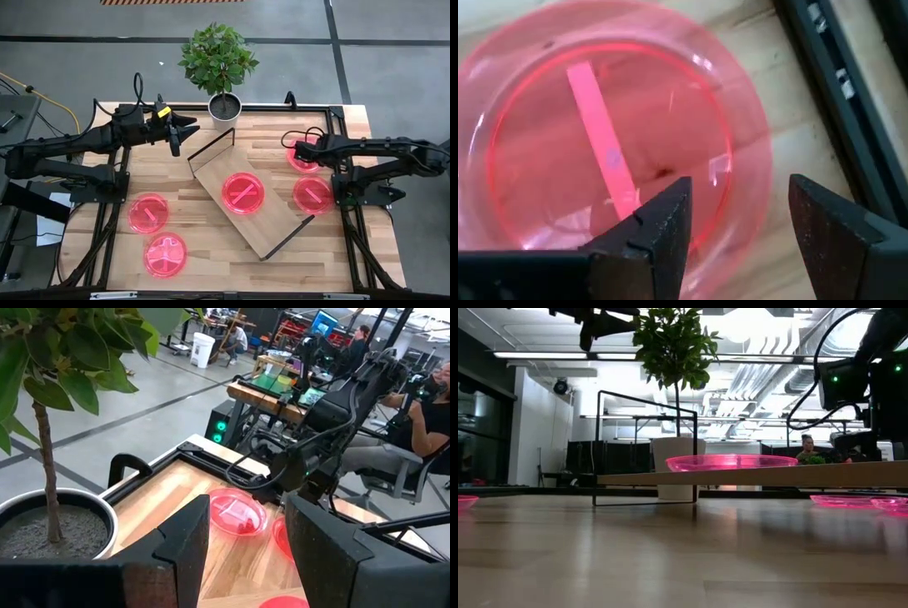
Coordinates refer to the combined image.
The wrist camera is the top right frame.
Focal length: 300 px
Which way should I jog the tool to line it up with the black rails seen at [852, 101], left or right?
Easy: right.
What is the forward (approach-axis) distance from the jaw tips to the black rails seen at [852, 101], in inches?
It's 2.0 inches.
